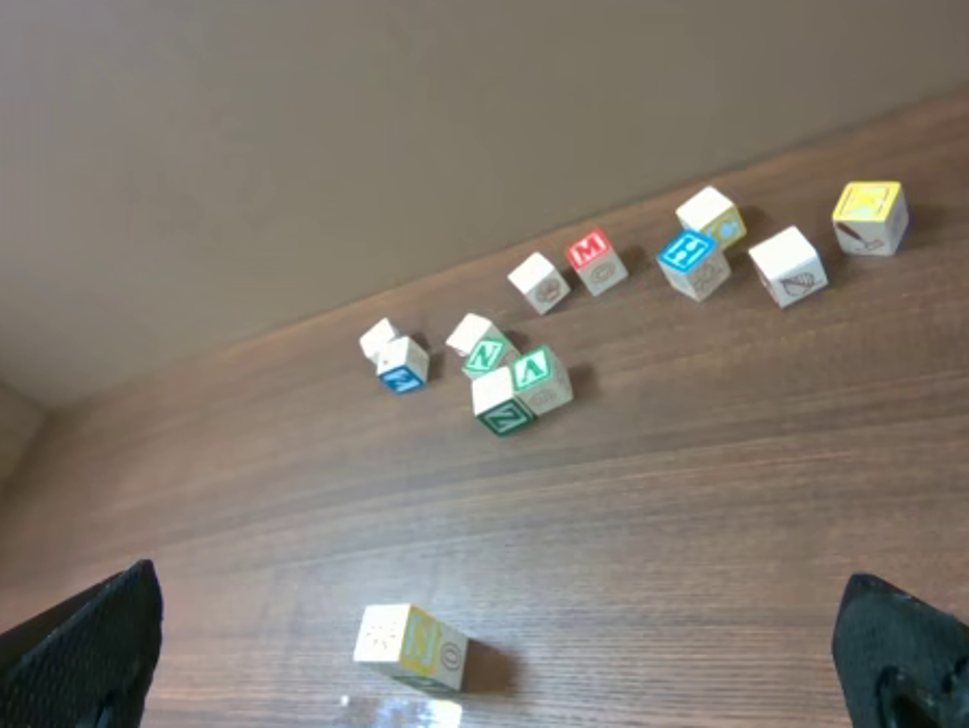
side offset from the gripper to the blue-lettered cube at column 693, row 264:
12.3 centimetres right
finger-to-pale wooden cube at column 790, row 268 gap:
36.5 centimetres
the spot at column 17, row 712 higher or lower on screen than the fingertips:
lower
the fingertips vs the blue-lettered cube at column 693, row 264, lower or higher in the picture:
lower
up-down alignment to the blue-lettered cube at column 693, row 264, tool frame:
6.4 centimetres down
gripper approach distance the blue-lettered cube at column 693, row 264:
35.8 centimetres
